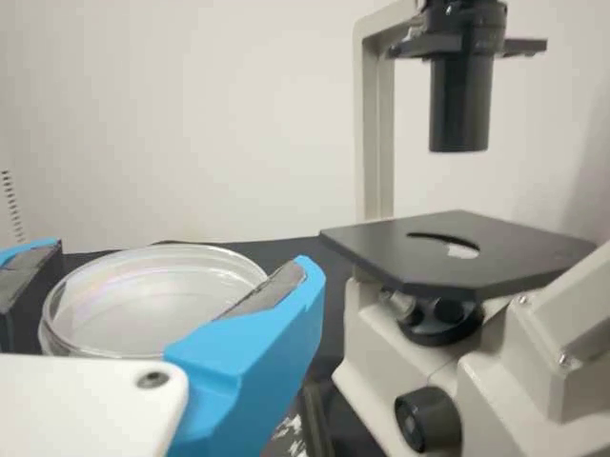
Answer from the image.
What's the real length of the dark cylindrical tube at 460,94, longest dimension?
~7.3cm
